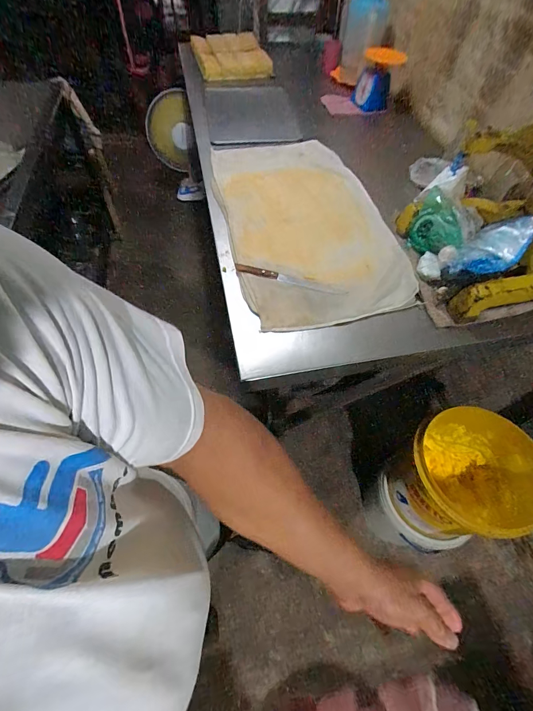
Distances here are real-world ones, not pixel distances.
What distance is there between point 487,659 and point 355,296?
123.8 centimetres

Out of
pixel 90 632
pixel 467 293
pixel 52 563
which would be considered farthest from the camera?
pixel 467 293

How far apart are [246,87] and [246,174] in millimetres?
912

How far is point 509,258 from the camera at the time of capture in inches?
31.00

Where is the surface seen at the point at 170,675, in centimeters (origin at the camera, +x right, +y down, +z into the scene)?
(-7.8, 26.1, 27.2)

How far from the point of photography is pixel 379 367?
73.3 centimetres

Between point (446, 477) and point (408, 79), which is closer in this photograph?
point (446, 477)

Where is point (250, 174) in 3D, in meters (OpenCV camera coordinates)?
(-0.054, -0.602, 1.110)

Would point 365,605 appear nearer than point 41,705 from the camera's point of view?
No

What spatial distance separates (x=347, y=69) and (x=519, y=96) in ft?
2.63

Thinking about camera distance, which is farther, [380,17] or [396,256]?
[380,17]

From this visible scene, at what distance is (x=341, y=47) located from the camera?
4.883ft

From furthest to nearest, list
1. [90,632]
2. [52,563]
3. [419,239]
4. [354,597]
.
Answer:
[419,239] → [354,597] → [90,632] → [52,563]

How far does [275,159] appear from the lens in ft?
3.75

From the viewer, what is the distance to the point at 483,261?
75.0 cm

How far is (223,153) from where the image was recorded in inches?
45.36

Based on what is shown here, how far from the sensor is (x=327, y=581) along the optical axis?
357 mm

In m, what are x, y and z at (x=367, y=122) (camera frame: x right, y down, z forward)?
(0.477, -1.097, 1.574)

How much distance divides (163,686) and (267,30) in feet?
8.10

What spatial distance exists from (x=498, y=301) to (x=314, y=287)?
397 mm

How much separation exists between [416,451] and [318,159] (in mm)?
978

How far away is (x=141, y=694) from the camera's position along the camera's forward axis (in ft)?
0.79

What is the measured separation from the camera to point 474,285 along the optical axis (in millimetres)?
728
